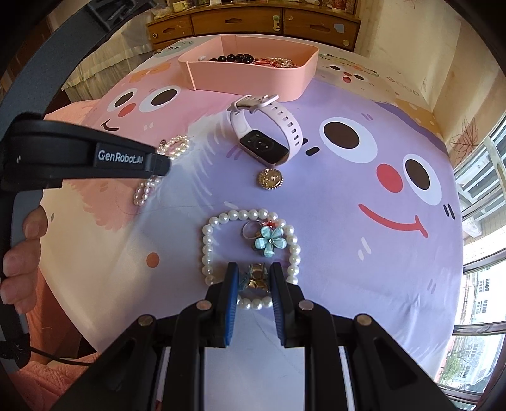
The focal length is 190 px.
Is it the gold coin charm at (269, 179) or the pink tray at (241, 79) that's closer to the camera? the gold coin charm
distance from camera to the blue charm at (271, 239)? approx. 5 inches
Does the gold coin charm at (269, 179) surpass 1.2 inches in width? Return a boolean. false
